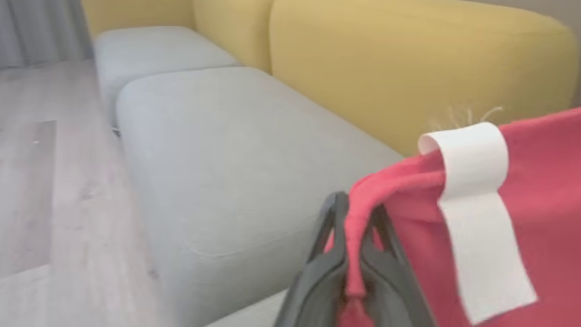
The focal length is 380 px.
Q: In terms of depth, which comes first from the camera: pixel <298, 321> or the yellow backrest seen at <412, 54>? Reply in plain English.
A: Between pixel <298, 321> and the yellow backrest seen at <412, 54>, the one more in the foreground is pixel <298, 321>.
Q: In terms of depth, which comes first from the camera: pixel <14, 76> or the grey seat cushions seen at <228, 162>? Reply in plain English.
A: Between pixel <14, 76> and the grey seat cushions seen at <228, 162>, the one more in the foreground is the grey seat cushions seen at <228, 162>.
Q: In terms of depth, which comes first from the camera: pixel <148, 22> or pixel <58, 189>? Reply in plain English.
A: Between pixel <148, 22> and pixel <58, 189>, the one more in the foreground is pixel <58, 189>.
Q: In terms of depth, which comes first from the camera: pixel <295, 86> or pixel <57, 63>? Reply in plain English.
A: Between pixel <295, 86> and pixel <57, 63>, the one more in the foreground is pixel <295, 86>.
